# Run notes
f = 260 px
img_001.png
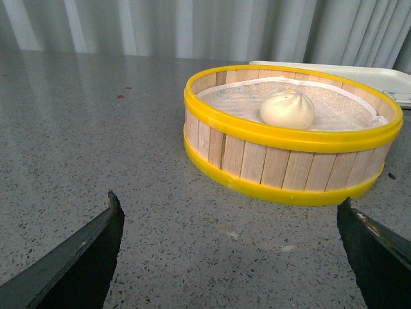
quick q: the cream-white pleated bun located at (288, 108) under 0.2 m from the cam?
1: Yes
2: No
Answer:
2
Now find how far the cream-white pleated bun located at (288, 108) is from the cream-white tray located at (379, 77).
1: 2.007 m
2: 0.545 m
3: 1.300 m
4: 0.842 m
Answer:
2
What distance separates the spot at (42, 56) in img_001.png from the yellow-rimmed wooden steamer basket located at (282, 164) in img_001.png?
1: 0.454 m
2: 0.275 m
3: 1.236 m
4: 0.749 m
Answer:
4
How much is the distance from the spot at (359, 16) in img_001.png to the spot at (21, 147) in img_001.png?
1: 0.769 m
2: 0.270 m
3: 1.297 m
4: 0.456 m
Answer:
1
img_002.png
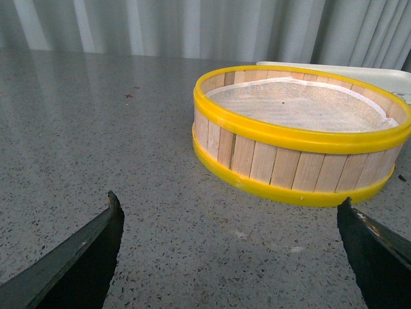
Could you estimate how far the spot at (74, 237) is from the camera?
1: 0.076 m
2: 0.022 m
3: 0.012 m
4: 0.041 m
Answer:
1
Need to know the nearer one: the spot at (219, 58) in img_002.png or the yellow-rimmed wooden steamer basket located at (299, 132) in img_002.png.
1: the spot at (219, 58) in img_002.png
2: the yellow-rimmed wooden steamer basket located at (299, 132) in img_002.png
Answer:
2
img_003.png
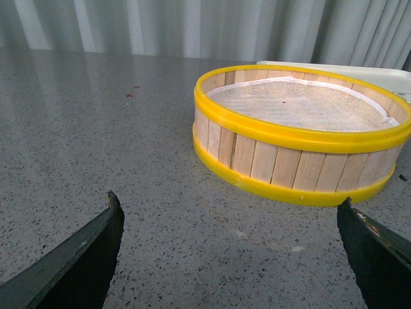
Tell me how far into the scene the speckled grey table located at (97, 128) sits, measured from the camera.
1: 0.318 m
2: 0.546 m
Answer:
1
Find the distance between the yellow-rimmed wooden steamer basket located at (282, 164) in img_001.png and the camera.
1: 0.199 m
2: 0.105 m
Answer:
1
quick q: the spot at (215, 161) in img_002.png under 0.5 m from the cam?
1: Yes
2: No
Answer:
1
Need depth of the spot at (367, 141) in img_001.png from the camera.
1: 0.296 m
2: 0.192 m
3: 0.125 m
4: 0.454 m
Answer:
2
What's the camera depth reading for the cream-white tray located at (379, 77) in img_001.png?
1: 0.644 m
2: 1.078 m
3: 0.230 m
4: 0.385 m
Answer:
1
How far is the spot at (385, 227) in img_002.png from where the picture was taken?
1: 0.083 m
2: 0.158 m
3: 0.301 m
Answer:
1
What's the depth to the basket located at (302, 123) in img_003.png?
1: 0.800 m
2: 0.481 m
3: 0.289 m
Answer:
3
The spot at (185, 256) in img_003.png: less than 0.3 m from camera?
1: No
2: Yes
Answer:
2
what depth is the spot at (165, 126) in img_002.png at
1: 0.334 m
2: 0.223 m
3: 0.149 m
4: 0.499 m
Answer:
1
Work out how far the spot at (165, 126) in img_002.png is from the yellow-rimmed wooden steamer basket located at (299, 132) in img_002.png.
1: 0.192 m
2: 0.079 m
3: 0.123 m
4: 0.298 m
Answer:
1
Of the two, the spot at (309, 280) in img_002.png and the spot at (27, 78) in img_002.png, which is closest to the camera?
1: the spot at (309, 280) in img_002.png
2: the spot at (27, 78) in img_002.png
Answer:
1
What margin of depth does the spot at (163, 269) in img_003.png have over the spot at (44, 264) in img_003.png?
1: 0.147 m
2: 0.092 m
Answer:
2
